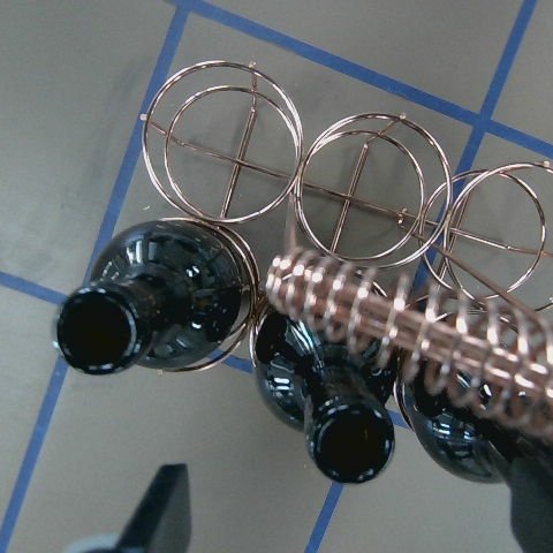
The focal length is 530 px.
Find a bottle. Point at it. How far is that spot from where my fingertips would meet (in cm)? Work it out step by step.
Where the fingertips would meet: at (346, 473), depth ~ 16.0 cm
Bottle: at (169, 294), depth ~ 19.8 cm
Ahead = object depth - fingertip depth = 19.8 - 16.0 = 3.8 cm
Right of the fingertips ~ -6.3 cm
Down from the fingertips ~ -5.2 cm
Distance = sqrt(ahead**2 + right**2 + down**2) = sqrt(3.8**2 + (-6.3)**2 + (-5.2)**2) = 9.0 cm
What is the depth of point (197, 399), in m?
0.422
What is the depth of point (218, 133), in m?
0.398
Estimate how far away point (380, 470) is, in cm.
17.5
